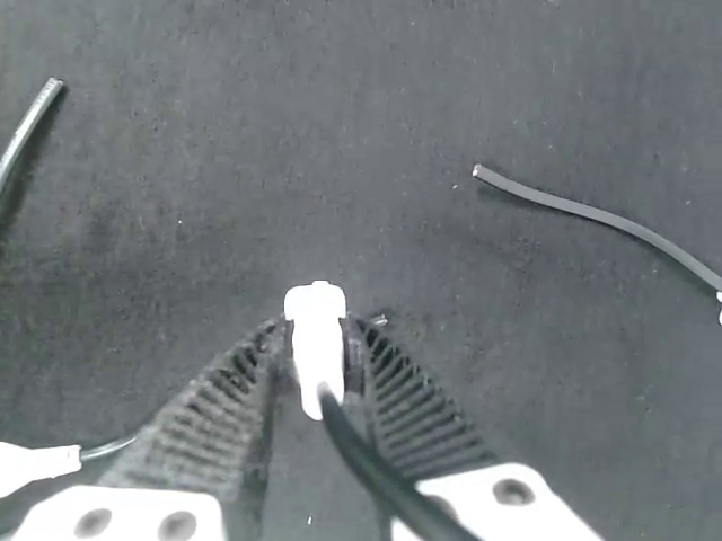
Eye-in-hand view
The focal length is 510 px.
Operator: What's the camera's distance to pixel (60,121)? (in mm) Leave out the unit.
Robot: 188
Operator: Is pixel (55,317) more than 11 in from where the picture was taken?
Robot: Nope.
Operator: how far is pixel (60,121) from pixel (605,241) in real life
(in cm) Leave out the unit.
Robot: 22.0
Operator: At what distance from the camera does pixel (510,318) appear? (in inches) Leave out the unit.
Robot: 8.4
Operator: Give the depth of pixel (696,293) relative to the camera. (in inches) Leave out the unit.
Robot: 8.8
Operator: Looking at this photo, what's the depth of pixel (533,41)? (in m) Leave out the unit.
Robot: 0.206
